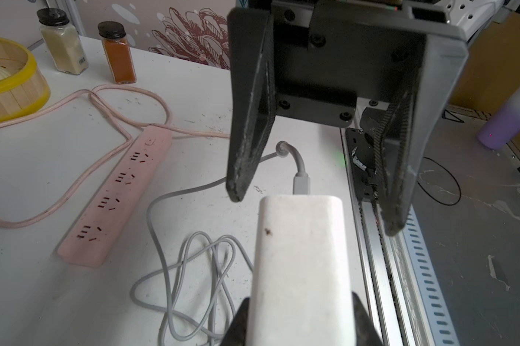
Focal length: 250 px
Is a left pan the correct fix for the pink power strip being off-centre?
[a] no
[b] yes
[b] yes

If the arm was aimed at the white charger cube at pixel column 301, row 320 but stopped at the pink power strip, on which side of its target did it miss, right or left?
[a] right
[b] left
[b] left

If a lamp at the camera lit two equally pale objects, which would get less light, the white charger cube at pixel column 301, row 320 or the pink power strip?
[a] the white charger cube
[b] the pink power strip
[b] the pink power strip

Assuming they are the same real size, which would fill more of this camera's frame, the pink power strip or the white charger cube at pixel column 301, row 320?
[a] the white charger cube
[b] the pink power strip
[a] the white charger cube

